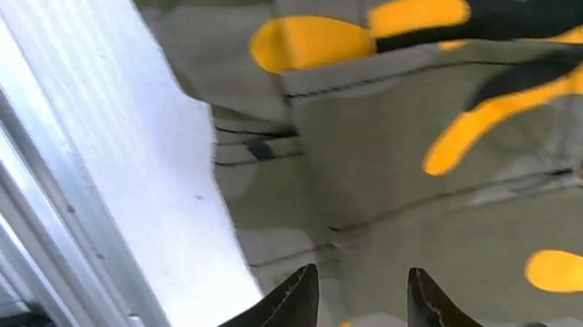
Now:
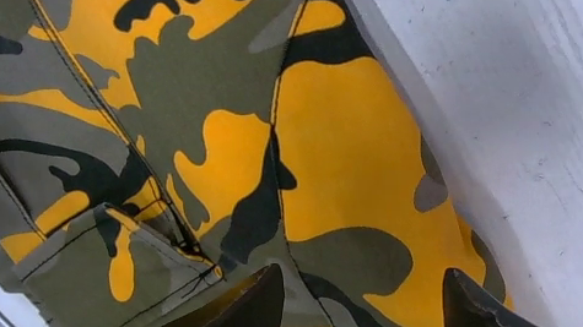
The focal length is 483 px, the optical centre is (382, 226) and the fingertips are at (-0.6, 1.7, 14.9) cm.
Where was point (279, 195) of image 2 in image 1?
out of view
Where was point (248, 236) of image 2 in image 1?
out of view
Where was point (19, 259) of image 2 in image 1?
[309, 60]
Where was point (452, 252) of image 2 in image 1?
out of view
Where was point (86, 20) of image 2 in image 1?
out of view
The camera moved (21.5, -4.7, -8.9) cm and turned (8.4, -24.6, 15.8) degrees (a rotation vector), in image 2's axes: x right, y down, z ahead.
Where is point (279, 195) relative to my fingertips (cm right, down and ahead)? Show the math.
Match in image 1: out of view, so can't triangulate
Depth ≈ 19.3 cm
Right of the camera = (x - centre x) * depth / focal length = (279 - 382) * 19.3 / 483 = -4.1 cm
Down from the camera = (y - centre y) * depth / focal length = (195 - 226) * 19.3 / 483 = -1.2 cm
Offset = (right, down, depth) - fingertips = (-4.1, -1.2, 19.3) - (-0.6, 1.7, 14.9) = (-3.5, -2.9, 4.4) cm
Between the fingers? no
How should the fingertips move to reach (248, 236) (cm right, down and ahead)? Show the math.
Match in image 1: out of view, so can't triangulate
Depth ≈ 20.7 cm
Right of the camera = (x - centre x) * depth / focal length = (248 - 382) * 20.7 / 483 = -5.7 cm
Down from the camera = (y - centre y) * depth / focal length = (236 - 226) * 20.7 / 483 = 0.4 cm
Offset = (right, down, depth) - fingertips = (-5.7, 0.4, 20.7) - (-0.6, 1.7, 14.9) = (-5.1, -1.3, 5.8) cm
Between the fingers? no
